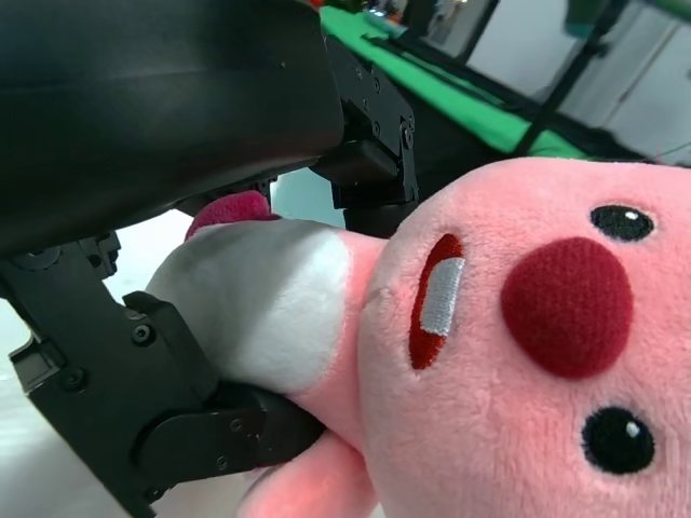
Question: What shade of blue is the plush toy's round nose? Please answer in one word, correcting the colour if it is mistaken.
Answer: Red

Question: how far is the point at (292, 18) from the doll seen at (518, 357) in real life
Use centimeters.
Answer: About 7.1 cm.

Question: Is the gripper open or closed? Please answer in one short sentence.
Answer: The gripper is closed around the plush toy.

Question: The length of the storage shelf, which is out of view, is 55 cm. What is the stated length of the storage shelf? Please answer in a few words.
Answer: 55 cm

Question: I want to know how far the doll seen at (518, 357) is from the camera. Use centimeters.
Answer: About 6.8 cm.

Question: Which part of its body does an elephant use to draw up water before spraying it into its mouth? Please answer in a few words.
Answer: Its trunk

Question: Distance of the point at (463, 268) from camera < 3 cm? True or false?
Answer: False.

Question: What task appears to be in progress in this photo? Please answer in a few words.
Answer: Grasping a plush toy

